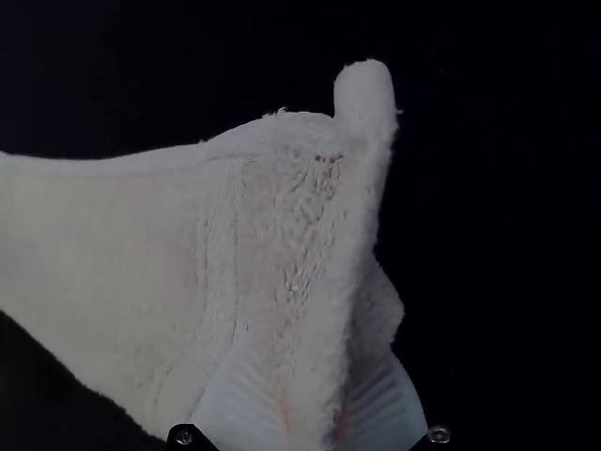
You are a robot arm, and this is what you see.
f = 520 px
Let me know the depth of the spot at pixel <58, 45>. Measure in cm. Return JSON. Answer: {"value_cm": 35.2}
Let me know the depth of the spot at pixel <75, 64>. Measure in cm. Return JSON. Answer: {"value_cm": 32.7}
Let me know the depth of the spot at pixel <100, 124>. Measure in cm. Return JSON. Answer: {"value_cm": 29.0}
Let me know the depth of the spot at pixel <37, 46>. Measure in cm. Return JSON. Answer: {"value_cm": 37.3}
Let me know the depth of the spot at pixel <112, 46>. Measure in cm. Return JSON. Answer: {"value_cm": 31.3}
